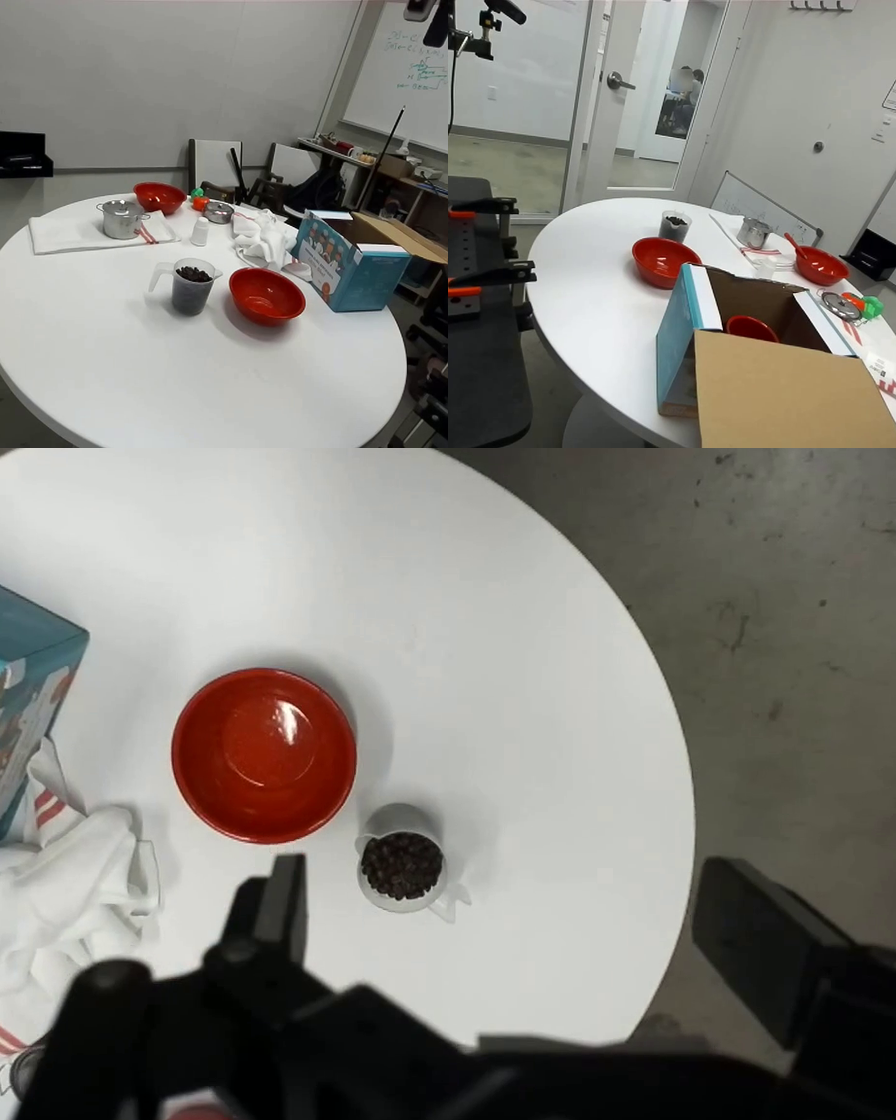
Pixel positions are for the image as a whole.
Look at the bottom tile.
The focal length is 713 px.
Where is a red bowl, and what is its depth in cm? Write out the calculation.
Position in the image: (262, 757)
Endpoints: (171, 756), (356, 756)
Apparent size = 356 - 171 = 185 px
Physical size ~ 16.5 cm
Distance = focal length * physical size / apparent size = 713 * 16.5 / 185 = 63.6 cm
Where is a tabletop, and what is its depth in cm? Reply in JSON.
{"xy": [548, 740], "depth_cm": 68.5}
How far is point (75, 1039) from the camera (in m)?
0.094
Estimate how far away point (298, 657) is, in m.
0.652
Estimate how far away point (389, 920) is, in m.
0.753
